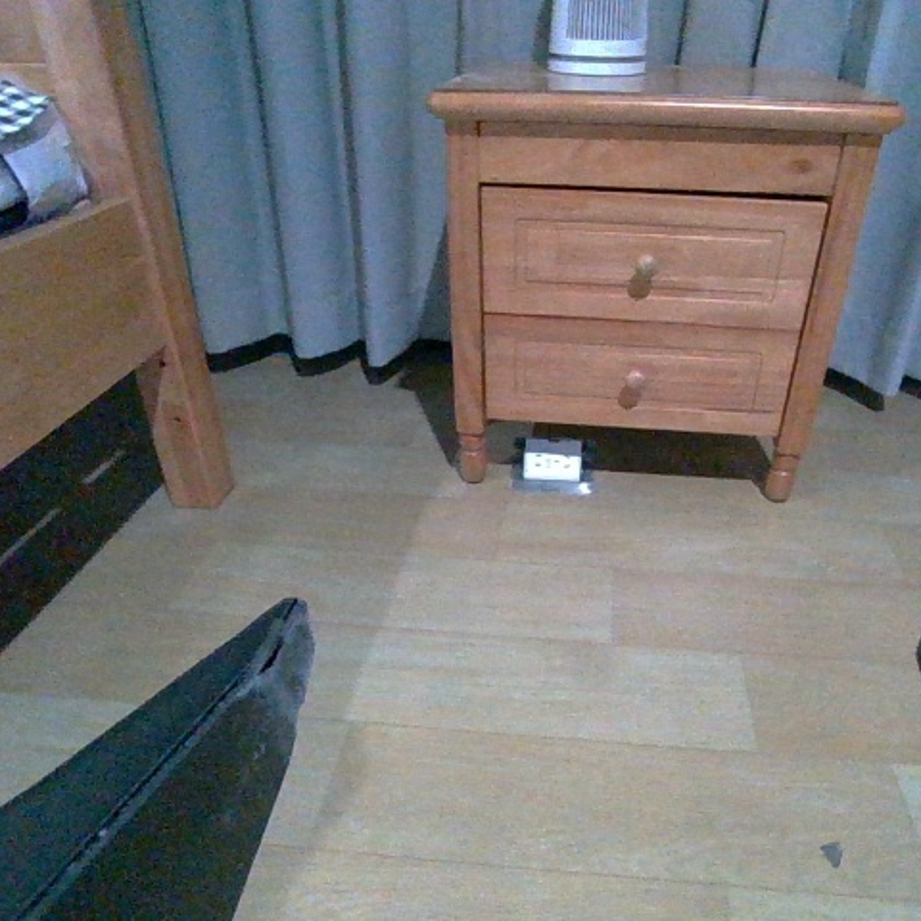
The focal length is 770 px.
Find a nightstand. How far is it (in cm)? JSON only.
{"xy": [653, 229], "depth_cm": 81.6}
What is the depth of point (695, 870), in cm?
59.6
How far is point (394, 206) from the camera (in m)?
1.07
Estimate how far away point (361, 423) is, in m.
1.18
